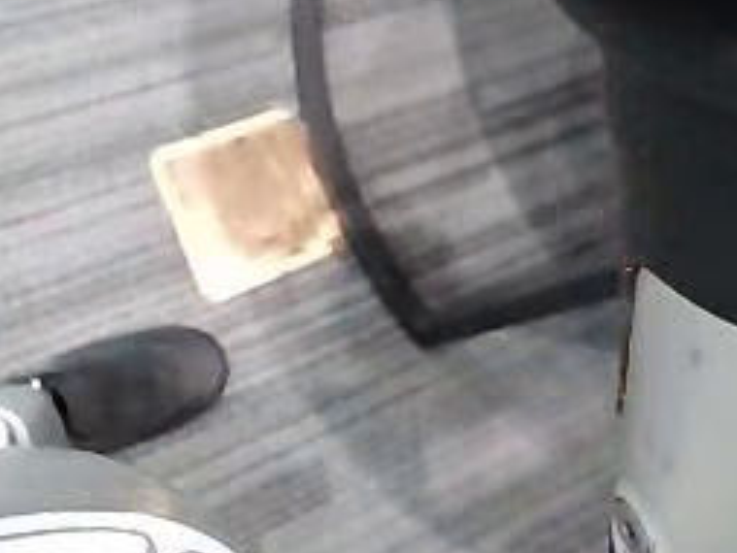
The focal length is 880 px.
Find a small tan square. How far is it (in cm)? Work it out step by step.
Pixel: (243, 193)
Endpoints: (218, 128), (276, 277)
Size in pixels = √((276 − 218)² + (277 − 128)²) = 160 px
Actual size ≈ 10.1 cm
Depth = focal length × actual size ÷ size in pixels = 880 × 10.1 ÷ 160 = 55.5 cm
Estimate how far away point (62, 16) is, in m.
0.543
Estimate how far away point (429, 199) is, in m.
0.569
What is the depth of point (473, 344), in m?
0.550
